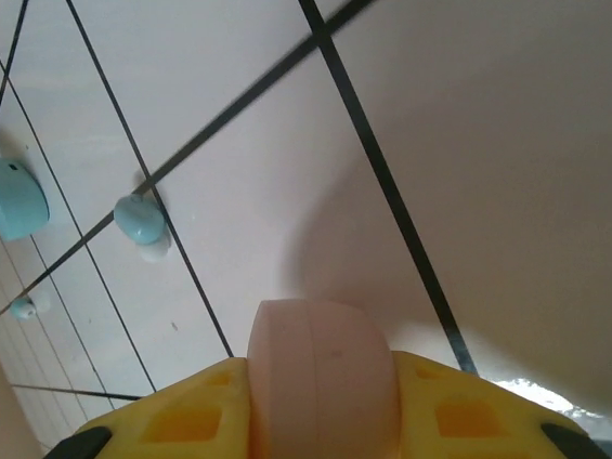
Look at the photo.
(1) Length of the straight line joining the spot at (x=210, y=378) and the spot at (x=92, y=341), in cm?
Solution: 25.5 cm
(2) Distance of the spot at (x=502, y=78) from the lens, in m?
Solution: 0.072 m
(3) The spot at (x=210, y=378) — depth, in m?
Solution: 0.080 m
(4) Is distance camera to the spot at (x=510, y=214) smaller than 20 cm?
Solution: yes
